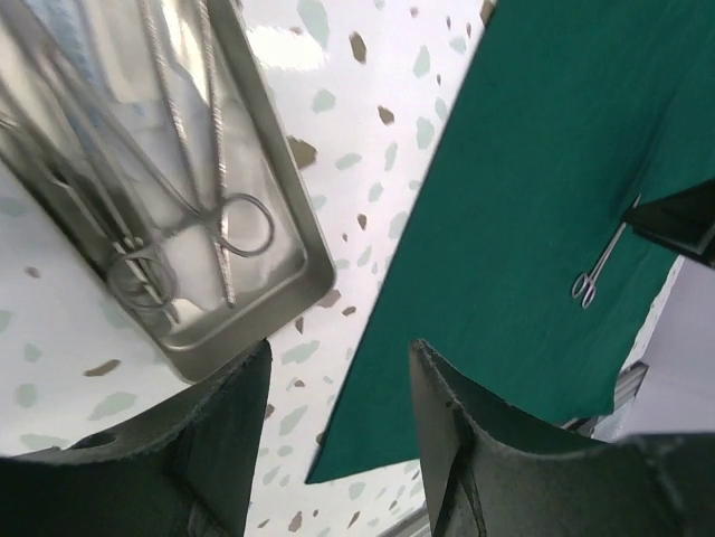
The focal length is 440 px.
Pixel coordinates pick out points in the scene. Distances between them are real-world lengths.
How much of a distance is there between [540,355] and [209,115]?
0.440 metres

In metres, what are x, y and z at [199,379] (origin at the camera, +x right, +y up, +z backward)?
(-0.074, -0.048, -0.195)

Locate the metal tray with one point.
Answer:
[274,280]

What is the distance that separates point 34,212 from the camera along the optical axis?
156 mm

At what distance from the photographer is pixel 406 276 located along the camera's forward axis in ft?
0.971

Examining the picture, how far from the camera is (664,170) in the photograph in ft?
1.661

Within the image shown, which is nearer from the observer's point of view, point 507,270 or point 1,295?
point 1,295

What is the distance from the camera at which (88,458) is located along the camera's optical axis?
0.186 feet

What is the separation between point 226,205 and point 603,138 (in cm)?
35.6

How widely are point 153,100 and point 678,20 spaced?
45.7 centimetres

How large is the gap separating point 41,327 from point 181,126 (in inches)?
3.86

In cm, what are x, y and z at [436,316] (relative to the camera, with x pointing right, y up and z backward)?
(5.5, -3.4, -33.5)

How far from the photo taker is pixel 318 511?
0.343m

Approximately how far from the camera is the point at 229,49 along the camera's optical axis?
0.563ft

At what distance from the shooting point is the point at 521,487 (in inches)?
2.00

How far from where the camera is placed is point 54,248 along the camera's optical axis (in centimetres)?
16.5

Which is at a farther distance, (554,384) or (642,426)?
(642,426)

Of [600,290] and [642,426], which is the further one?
[642,426]

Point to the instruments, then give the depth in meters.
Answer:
(196, 213), 0.176 meters
